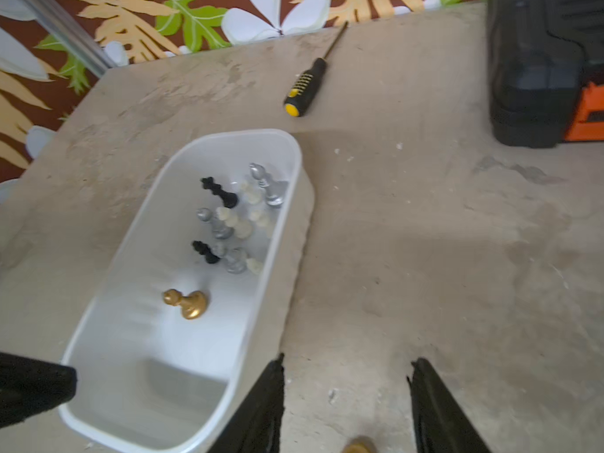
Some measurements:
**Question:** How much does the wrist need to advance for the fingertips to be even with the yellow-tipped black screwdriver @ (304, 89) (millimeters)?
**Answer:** That'd be 331 mm.

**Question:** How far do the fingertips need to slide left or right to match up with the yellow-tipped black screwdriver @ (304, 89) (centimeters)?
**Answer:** Approximately 5.4 cm left.

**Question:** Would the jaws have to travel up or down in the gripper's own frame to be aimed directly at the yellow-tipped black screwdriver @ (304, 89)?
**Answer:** Go up.

